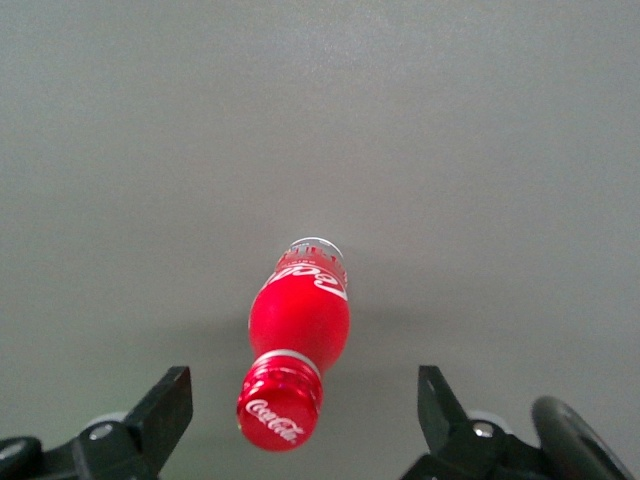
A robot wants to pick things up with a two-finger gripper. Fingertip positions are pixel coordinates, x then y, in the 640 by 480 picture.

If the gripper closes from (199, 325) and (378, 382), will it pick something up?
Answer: Yes

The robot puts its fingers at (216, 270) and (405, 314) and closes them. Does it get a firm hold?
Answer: No

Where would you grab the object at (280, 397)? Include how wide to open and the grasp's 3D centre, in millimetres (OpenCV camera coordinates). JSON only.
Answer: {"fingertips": [[224, 354], [349, 379]], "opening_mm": 47, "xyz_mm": [-14, 46, 140]}

